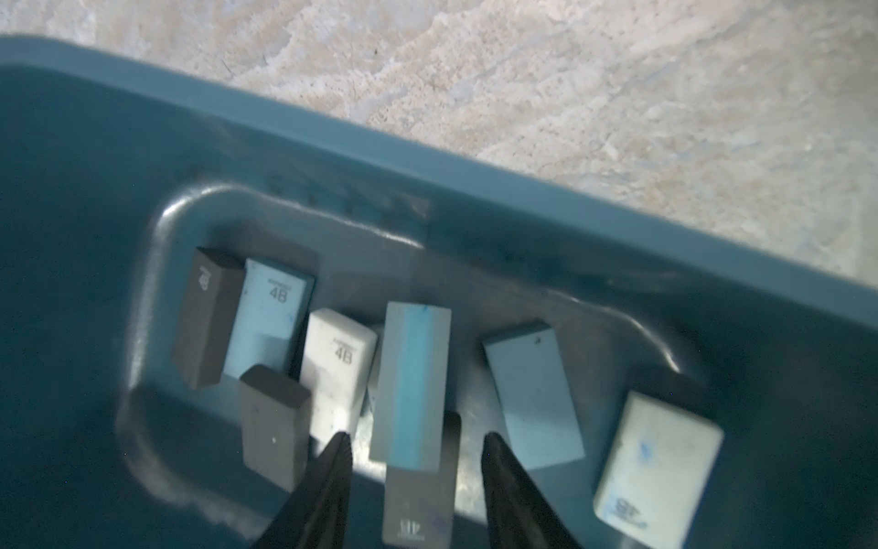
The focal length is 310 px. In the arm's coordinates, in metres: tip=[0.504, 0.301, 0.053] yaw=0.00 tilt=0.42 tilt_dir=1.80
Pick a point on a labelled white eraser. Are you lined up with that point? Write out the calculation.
Labelled white eraser: pixel (666, 444)
Where the gripper would land: (421, 450)
Gap right in the image ≈ 0.081 m
Gap up in the image ≈ -0.001 m
Image right, in the arm's axes = (cos(yaw), sin(yaw)) = (cos(0.00), sin(0.00)) = (1.000, 0.000)
Image up, in the arm's axes = (-sin(yaw), cos(yaw)) = (0.000, 1.000)
Move = gap right × image right + gap up × image up = 0.081 × (1.000, 0.000) + (-0.001) × (0.000, 1.000) = (0.081, -0.001) m
Target = tip + move = (0.504, 0.301) + (0.081, -0.001) = (0.585, 0.300) m
Length of the move = √(0.081² + (-0.001)²) = 0.081 m
Lined up (within 0.02 m)? 0.081 ≥ 0.02, so no
